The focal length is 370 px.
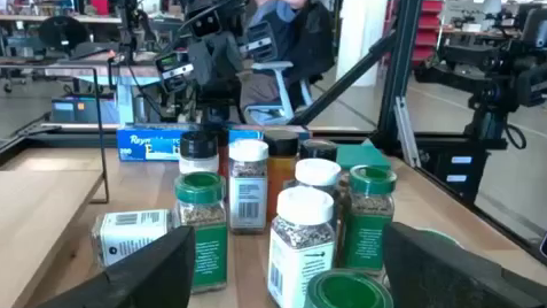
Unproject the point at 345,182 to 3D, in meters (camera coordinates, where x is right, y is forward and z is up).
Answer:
(0.074, 0.386, -0.029)

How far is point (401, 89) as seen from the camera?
0.772 m

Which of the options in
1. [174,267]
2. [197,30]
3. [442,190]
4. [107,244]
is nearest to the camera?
[174,267]

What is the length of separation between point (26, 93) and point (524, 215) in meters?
4.936

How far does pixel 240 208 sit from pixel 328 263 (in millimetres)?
152

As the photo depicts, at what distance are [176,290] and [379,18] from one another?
5069 mm

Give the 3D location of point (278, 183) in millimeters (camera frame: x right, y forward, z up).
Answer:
(5, 458, -36)

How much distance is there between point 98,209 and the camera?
48.4 cm

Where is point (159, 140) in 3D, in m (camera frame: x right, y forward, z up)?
(-0.203, 0.657, 0.023)

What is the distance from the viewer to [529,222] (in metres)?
2.179

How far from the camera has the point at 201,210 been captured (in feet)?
1.019

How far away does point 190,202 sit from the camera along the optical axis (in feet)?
1.008

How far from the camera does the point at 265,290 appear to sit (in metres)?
0.354

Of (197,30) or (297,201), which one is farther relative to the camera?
(197,30)

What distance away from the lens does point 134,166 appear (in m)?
0.641

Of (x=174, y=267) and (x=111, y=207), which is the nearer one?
(x=174, y=267)

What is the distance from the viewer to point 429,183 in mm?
643

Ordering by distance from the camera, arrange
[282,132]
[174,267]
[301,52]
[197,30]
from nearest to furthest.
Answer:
[174,267], [282,132], [197,30], [301,52]

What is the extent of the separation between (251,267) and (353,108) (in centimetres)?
386.3

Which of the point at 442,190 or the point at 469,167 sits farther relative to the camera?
the point at 469,167

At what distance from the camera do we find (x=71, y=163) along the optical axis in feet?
2.069

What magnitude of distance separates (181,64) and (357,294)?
0.454m

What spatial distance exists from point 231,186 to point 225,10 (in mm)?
276
